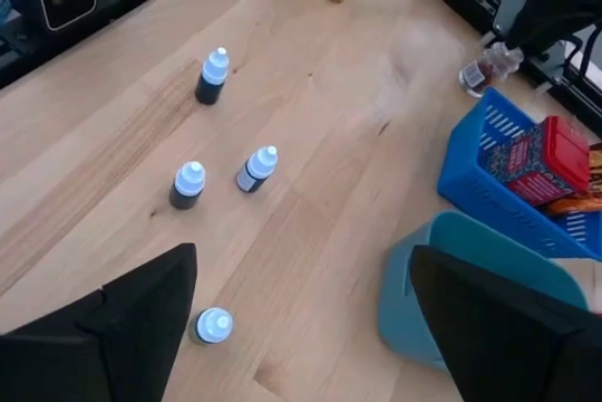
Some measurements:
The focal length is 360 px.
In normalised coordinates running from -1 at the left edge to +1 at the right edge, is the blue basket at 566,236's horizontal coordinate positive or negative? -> positive
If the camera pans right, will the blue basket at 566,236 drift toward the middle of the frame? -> yes
